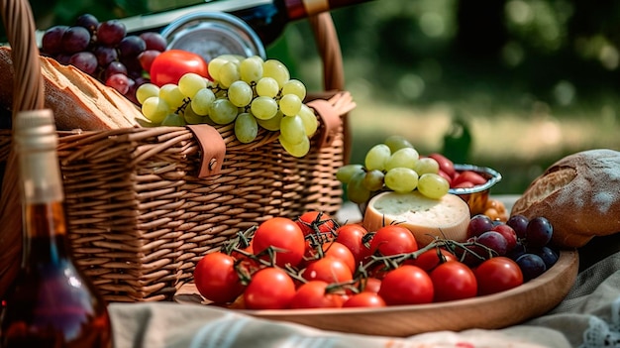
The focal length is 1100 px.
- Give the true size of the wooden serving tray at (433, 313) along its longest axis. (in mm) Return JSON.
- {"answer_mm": 313}
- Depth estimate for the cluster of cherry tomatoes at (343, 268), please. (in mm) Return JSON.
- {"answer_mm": 906}
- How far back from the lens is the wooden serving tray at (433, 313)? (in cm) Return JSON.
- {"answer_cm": 87.5}
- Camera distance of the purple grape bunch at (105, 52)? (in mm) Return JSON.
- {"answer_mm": 1132}
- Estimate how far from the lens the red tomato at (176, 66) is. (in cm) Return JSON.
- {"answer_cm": 109.7}
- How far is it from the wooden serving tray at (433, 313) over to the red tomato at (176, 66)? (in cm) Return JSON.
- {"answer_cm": 38.8}
